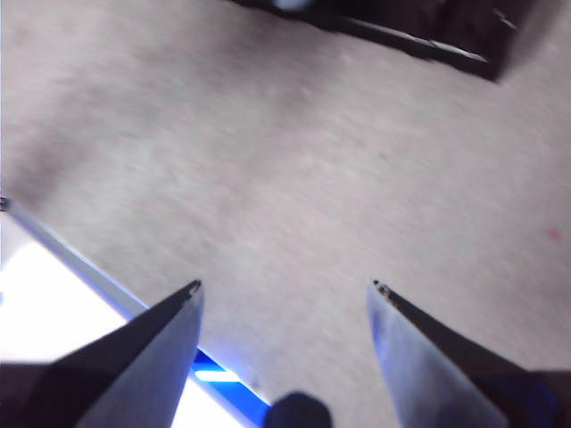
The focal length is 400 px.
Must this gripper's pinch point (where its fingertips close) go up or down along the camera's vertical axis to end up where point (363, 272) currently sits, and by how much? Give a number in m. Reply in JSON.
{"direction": "down", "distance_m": 0.030}

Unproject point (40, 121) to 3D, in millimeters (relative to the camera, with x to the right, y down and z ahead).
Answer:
(-344, -124, 552)

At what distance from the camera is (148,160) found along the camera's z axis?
1.577 feet

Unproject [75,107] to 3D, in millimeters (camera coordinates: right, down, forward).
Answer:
(-290, -141, 539)

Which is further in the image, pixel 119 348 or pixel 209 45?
pixel 209 45

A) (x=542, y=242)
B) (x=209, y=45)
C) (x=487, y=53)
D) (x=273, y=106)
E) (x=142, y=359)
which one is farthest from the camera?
(x=209, y=45)

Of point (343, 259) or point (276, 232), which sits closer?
point (343, 259)

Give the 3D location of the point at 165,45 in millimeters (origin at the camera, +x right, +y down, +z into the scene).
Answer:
(-164, -217, 523)

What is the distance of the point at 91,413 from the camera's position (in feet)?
0.221

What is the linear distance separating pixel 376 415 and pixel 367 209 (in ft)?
0.600

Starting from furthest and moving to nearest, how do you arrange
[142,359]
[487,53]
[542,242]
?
[487,53] > [542,242] > [142,359]

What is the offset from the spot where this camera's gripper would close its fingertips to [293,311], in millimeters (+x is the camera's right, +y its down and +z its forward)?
(1, 69, 251)

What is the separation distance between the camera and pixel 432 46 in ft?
1.305

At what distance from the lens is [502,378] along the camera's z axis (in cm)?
7.1

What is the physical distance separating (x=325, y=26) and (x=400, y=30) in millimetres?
84

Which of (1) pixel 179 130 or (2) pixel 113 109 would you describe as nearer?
(1) pixel 179 130

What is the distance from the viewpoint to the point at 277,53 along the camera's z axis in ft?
1.542

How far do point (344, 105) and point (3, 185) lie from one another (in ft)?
1.522

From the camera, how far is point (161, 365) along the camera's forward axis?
0.095 meters

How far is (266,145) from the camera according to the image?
441mm

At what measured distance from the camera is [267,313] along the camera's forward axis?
1.286ft

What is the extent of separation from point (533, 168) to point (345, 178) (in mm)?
167

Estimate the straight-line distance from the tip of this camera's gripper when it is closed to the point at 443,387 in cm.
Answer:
5.8

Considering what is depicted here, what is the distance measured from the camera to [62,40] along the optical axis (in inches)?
22.93

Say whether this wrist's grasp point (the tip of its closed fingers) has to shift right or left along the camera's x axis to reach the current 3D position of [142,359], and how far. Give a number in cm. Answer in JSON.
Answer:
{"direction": "left", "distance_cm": 3.1}

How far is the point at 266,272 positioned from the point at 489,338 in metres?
0.206

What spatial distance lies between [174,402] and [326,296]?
0.284 metres
